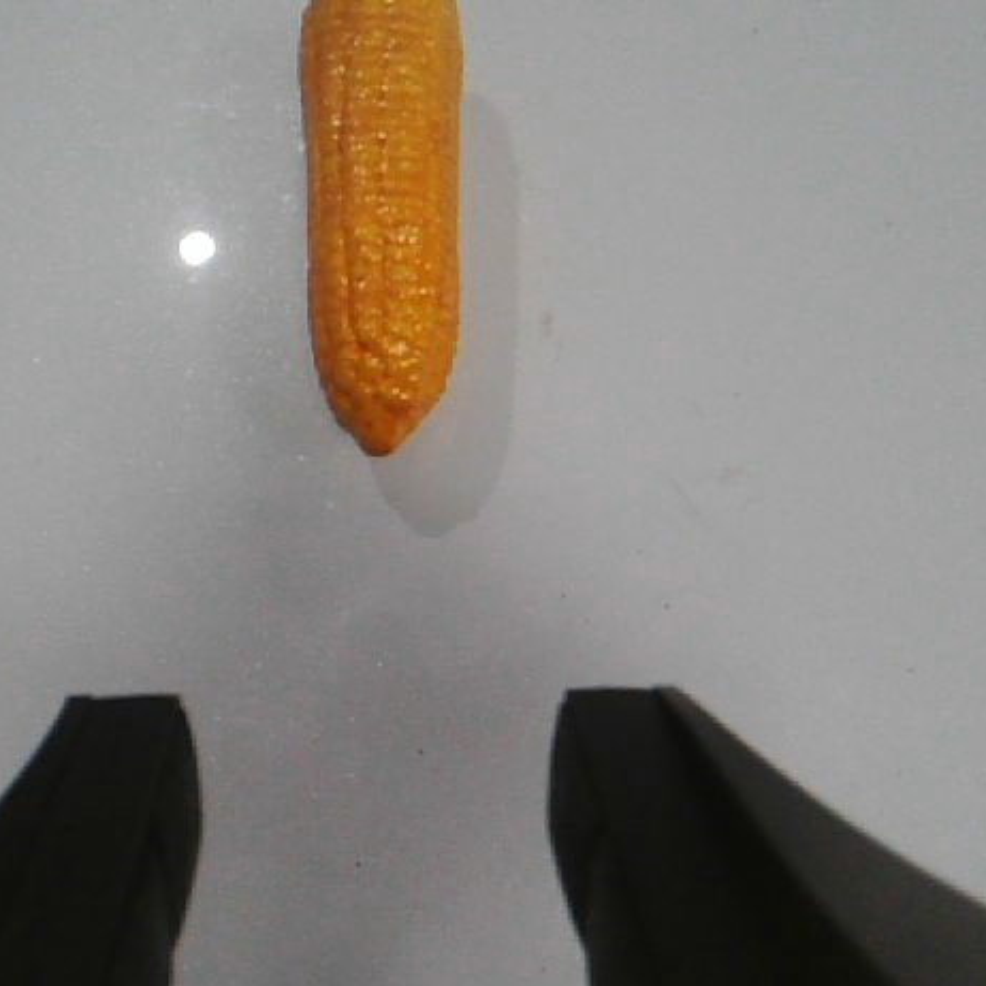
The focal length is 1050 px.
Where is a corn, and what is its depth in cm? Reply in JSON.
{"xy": [380, 58], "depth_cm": 25.9}
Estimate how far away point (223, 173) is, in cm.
31.4
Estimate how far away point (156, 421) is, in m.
0.295
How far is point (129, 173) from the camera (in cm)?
31.9
